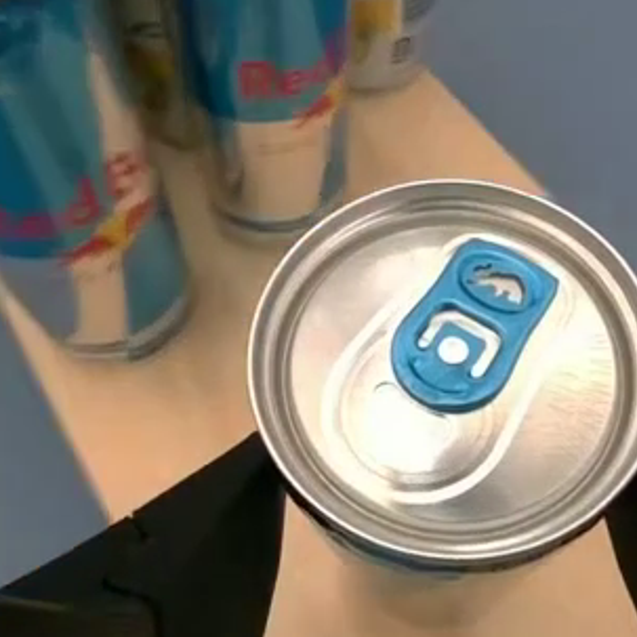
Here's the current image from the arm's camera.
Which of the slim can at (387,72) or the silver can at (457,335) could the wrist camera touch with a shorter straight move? the silver can
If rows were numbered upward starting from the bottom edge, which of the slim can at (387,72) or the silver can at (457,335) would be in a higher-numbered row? the slim can
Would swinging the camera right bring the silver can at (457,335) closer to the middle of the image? yes
